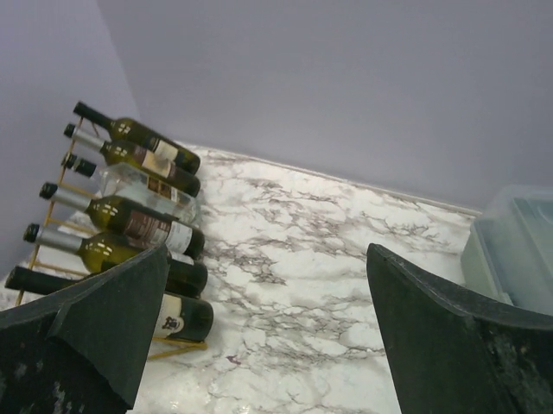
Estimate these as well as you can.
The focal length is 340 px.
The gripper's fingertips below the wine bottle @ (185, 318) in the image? No.
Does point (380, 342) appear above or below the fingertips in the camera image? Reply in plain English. Point (380, 342) appears below the fingertips in the camera image.
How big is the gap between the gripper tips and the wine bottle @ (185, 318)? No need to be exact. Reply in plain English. The gap between the jaw tips and the wine bottle @ (185, 318) is about 44 cm.
